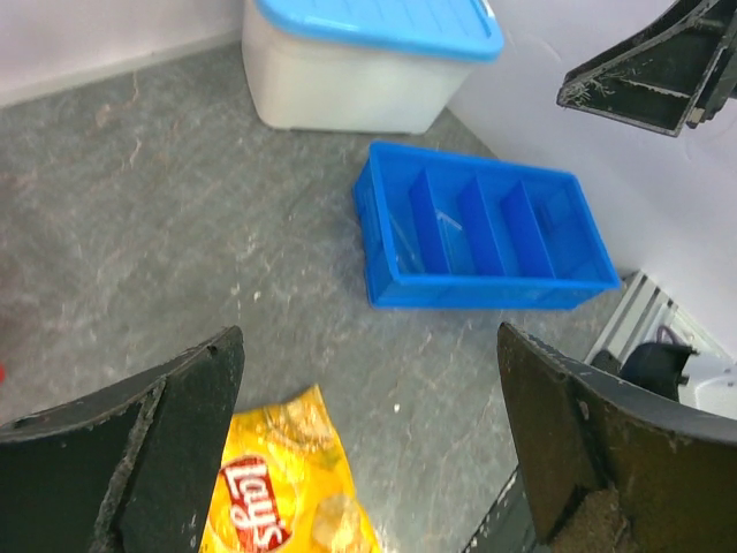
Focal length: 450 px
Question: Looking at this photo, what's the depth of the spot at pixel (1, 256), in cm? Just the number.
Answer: 43.7

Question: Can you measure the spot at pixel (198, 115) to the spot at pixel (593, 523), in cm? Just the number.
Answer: 64.0

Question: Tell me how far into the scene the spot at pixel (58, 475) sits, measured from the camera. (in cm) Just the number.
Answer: 6.1

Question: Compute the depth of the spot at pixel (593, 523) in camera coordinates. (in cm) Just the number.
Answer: 8.5

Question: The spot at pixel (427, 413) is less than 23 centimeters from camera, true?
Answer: No

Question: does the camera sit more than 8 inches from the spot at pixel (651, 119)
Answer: Yes

